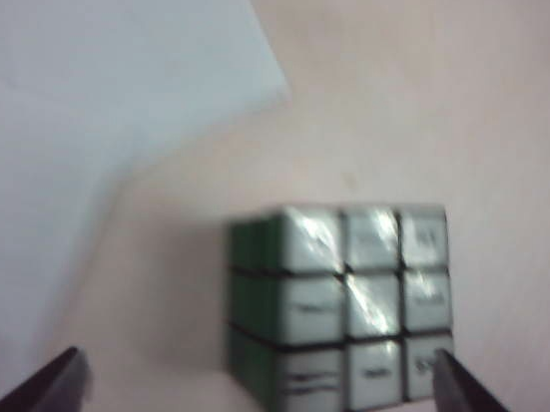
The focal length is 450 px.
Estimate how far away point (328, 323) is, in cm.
12.4
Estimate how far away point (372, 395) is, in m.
0.126
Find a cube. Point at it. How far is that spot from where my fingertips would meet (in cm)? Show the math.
Where the fingertips would meet: pixel (256, 355), depth ≈ 9.5 cm
Cube: pixel (339, 301), depth ≈ 12.6 cm
Forward = object depth - fingertip depth = 12.6 - 9.5 = 3.1 cm
Right of the fingertips ≈ 2.0 cm
Down from the fingertips ≈ -0.2 cm
Straight-line distance = √(forward² + right² + down²) = √(3.1² + 2.0² + (-0.2)²) = 3.7 cm
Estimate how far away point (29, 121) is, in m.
0.155
